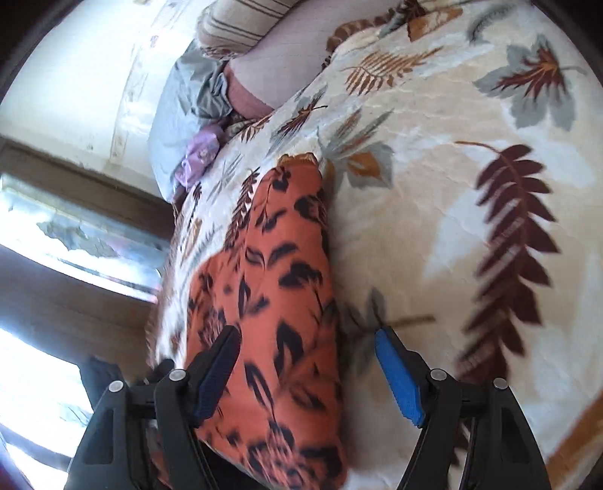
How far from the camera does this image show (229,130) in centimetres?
54.7

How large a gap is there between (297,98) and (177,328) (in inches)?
21.17

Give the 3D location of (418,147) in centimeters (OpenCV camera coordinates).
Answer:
(8.3, -8.8, 14.1)

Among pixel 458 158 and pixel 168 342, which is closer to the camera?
pixel 458 158

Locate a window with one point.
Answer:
(56, 241)

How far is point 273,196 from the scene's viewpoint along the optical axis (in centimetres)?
17.0

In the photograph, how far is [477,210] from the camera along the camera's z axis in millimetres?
97

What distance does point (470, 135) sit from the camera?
10.6cm

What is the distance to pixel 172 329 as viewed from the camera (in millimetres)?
466

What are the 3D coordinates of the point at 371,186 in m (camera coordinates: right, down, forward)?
(0.050, -0.060, 0.163)

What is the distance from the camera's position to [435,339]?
0.10 m

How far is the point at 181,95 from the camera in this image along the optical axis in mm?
505

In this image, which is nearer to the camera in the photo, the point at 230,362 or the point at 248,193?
the point at 230,362

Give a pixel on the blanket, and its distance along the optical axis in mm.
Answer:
(470,188), 103 mm

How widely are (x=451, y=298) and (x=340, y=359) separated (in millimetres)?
73

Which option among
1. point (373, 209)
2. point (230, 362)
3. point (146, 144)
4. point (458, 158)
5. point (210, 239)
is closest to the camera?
point (230, 362)

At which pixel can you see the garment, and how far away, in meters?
[271, 301], 0.127 meters

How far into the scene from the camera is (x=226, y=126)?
0.55m

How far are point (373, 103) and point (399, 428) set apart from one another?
285 millimetres

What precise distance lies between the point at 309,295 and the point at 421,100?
0.20 metres
